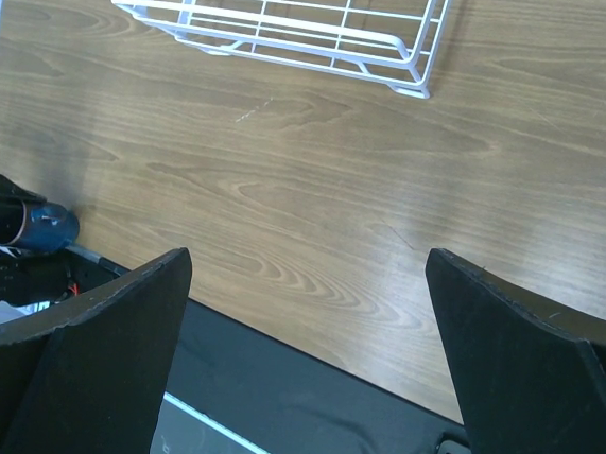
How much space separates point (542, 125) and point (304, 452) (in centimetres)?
38.4

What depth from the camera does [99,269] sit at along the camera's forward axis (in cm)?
53.5

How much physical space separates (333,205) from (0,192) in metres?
0.361

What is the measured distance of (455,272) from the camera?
0.124 m

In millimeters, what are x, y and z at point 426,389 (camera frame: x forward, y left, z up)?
(383, -114, -151)

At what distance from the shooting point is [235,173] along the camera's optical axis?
0.458 meters

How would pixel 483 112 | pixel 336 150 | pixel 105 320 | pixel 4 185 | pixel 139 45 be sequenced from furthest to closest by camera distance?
1. pixel 139 45
2. pixel 4 185
3. pixel 336 150
4. pixel 483 112
5. pixel 105 320

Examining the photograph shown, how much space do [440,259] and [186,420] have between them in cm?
45.1

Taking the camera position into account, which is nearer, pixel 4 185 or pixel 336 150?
pixel 336 150

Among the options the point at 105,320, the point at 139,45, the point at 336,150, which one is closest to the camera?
the point at 105,320

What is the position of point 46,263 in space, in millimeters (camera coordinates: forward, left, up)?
(515, 318, -46)

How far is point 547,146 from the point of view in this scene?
33.8 cm

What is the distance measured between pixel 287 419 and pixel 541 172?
1.120 ft

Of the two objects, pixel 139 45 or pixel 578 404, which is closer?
pixel 578 404

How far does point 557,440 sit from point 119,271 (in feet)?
1.735

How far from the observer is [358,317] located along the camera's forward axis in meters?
0.406

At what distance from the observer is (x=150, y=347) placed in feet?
0.391

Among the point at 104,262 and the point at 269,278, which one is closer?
the point at 269,278

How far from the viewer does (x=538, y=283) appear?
1.126 ft

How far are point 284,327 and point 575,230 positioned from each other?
0.282 metres

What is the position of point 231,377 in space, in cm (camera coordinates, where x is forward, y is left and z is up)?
(46.2, 7.8, -16.7)

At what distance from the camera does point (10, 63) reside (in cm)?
60.8

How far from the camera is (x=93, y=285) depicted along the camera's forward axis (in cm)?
53.5
